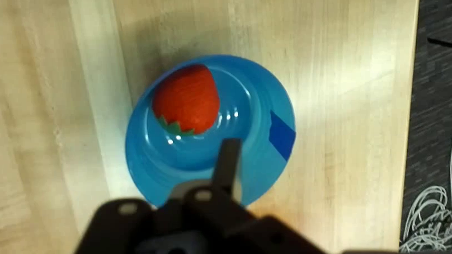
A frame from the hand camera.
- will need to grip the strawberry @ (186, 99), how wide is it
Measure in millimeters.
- It measures about 44 mm.
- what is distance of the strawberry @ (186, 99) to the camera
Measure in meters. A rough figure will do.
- It's about 0.27 m away.
